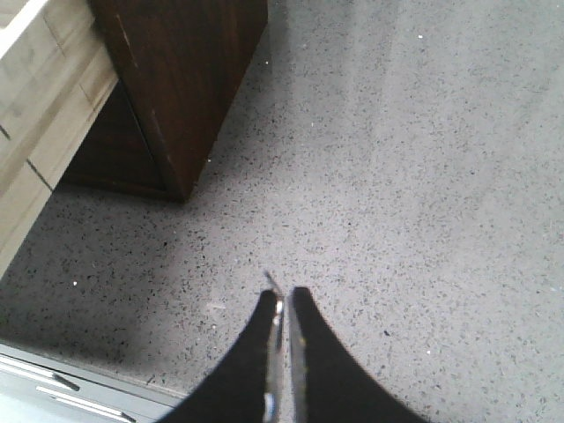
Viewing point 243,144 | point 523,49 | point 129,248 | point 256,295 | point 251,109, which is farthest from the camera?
point 523,49

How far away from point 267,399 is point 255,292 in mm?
223

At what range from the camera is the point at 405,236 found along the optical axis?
309 mm

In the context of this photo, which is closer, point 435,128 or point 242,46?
point 435,128

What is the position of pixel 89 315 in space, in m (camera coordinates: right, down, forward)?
(-0.127, 0.074, 0.283)

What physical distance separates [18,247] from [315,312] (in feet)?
0.52

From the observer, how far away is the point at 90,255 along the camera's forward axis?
309 millimetres

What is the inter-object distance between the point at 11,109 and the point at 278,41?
324mm

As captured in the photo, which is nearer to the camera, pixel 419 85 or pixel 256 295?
pixel 256 295

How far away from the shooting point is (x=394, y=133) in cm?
36.9

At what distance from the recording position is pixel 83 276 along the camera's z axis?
0.981 ft

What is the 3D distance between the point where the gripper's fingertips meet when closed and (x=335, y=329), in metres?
0.17

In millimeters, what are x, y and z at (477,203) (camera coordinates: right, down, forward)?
(143, 1, 324)

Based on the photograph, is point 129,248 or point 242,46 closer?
point 129,248

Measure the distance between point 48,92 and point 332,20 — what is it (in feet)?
1.16

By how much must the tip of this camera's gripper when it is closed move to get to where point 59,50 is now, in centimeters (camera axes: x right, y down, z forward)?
(-10.0, -9.8, 7.3)

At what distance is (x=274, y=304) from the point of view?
0.10 metres

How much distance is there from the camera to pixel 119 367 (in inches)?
10.36

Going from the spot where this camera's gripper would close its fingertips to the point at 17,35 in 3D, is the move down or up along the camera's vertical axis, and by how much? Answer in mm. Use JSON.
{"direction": "up", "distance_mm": 96}

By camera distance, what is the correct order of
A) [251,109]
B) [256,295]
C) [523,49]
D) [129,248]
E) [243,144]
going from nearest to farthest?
[256,295]
[129,248]
[243,144]
[251,109]
[523,49]

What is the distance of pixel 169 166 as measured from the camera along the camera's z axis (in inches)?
11.65

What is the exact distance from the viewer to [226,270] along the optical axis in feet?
0.97

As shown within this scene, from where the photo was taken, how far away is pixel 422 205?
12.77 inches

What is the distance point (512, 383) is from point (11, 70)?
0.966ft

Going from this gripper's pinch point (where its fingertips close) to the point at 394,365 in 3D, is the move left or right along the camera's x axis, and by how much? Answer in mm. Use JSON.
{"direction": "right", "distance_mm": 64}

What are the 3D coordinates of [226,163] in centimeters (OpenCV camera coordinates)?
(-4.8, -3.2, 35.3)

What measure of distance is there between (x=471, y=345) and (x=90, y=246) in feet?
0.86
